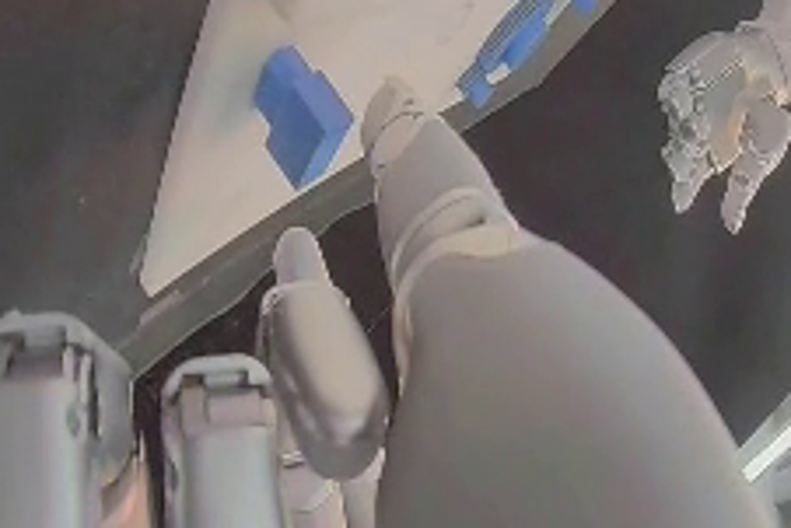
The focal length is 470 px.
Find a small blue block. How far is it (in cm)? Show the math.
Location: (302, 110)
Edges: (266, 137), (335, 88)
Span in the image = √((335 − 266)² + (137 − 88)²) = 85 px
Actual span ≈ 2.1 cm
Depth = focal length × actual span ÷ span in the image = 470 × 2.1 ÷ 85 = 11.6 cm
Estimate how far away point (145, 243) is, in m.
0.140
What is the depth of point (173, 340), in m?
0.239
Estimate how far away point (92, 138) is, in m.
0.086
